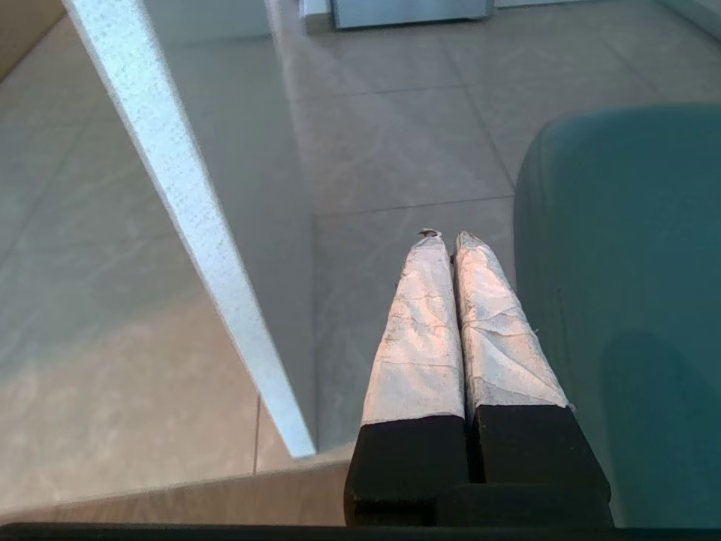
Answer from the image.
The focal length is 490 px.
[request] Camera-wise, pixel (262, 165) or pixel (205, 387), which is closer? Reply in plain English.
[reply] Pixel (262, 165), I think.
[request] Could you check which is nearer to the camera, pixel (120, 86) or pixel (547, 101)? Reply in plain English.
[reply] That's pixel (120, 86).
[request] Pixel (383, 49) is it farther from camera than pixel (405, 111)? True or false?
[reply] True
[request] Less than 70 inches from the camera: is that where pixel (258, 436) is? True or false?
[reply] True
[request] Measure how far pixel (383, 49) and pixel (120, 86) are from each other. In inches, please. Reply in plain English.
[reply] They're about 69.4 inches apart.
